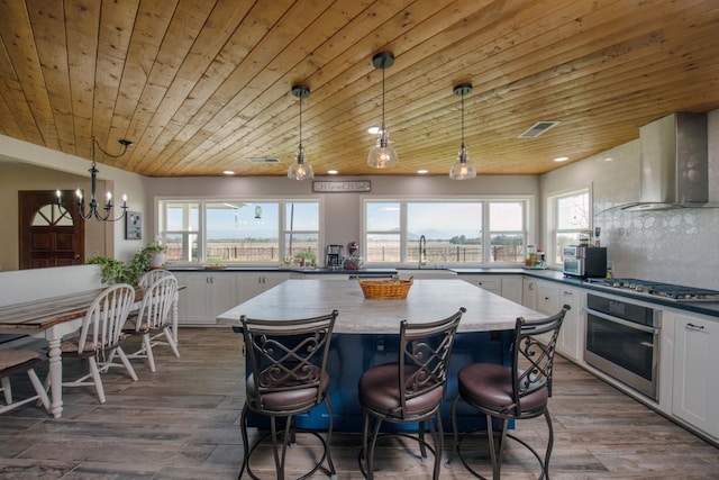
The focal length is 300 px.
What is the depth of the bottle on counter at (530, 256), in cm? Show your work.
Edges: (530, 244), (530, 267)
Actual span ≈ 37.1 cm
Span in pixels = 267 − 244 = 23 px
Depth = focal length × actual span ÷ span in pixels = 300 × 37.1 ÷ 23 = 483.9 cm
